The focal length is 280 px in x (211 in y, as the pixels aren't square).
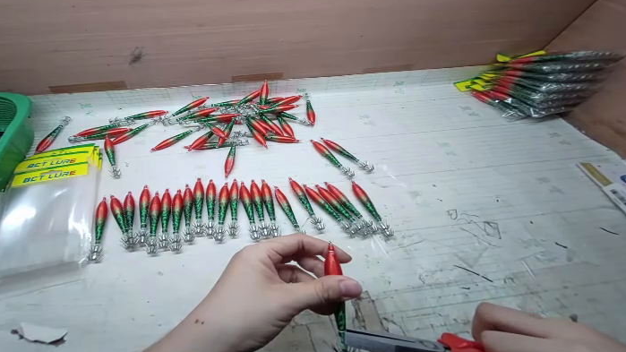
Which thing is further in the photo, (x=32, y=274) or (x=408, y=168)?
(x=408, y=168)

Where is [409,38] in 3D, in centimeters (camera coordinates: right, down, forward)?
(16.1, -30.8, 46.3)

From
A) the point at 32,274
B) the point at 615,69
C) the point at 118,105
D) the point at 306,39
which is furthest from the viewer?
the point at 615,69

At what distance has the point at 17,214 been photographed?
320 millimetres

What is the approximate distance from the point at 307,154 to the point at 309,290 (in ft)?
0.916

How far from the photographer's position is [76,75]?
0.361m

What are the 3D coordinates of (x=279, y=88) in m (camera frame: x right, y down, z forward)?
(-0.063, -0.222, 0.504)

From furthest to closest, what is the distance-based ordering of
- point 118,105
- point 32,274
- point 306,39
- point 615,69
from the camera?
point 615,69
point 118,105
point 306,39
point 32,274

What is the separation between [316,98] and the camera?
528 mm

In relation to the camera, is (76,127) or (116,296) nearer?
(116,296)

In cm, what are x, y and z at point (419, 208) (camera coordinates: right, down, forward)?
(14.0, 5.4, 43.3)

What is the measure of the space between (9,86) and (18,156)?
157mm

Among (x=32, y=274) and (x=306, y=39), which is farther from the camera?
(x=306, y=39)

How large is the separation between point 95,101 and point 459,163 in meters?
0.639

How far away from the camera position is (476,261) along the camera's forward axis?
406mm

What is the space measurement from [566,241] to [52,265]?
2.091 ft

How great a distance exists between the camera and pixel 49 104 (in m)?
0.405

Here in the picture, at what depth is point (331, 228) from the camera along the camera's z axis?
39.0 cm

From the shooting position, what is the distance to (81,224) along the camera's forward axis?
1.097 feet

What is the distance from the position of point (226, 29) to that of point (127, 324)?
1.619ft

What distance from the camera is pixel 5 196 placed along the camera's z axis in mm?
331

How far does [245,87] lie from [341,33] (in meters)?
0.201

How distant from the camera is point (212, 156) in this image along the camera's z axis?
0.428 meters
